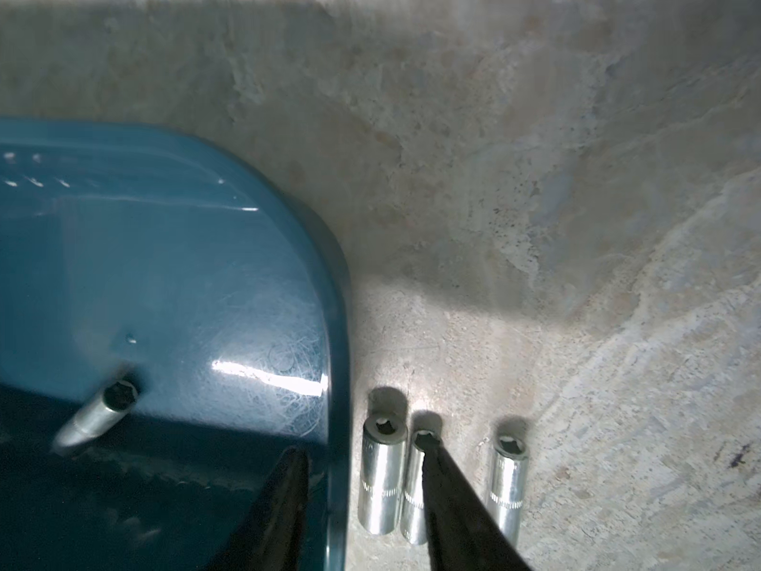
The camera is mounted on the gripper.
Question: Where's the silver socket at pixel x=385, y=438 relative to the claw, left or right? Reply in plain English.
Answer: Horizontally, the silver socket at pixel x=385, y=438 is offset from the gripper to the right.

